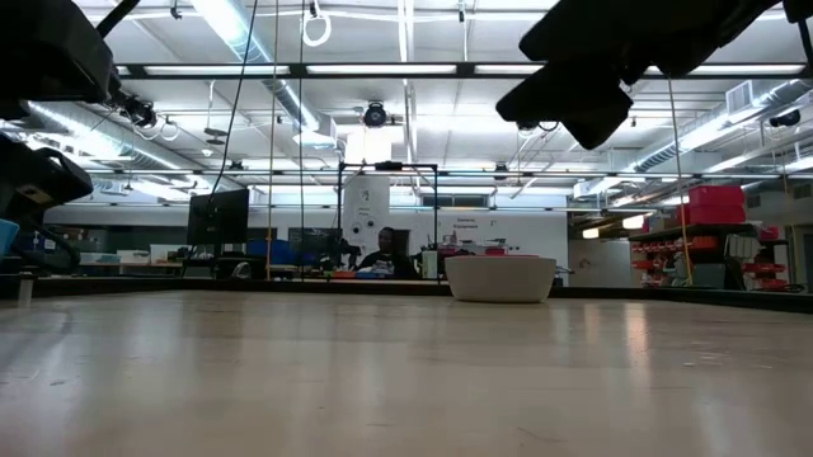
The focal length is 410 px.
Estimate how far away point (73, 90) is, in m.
0.234
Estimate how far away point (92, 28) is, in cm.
22.7
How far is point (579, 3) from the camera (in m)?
0.166
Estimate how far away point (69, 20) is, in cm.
20.8
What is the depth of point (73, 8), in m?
0.212
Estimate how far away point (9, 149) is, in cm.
21.7
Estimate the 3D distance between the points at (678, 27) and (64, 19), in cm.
28.4
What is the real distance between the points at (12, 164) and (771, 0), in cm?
39.6
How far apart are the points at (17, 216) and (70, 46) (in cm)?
13.9
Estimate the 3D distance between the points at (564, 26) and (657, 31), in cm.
3.8
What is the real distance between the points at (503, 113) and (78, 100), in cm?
25.1
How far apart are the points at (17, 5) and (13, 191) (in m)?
0.134
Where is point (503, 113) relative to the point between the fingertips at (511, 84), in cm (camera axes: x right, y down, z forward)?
0.1, 0.8, 1.8
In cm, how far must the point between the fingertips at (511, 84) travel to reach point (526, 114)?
2.4
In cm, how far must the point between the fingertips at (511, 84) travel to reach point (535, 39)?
2.5
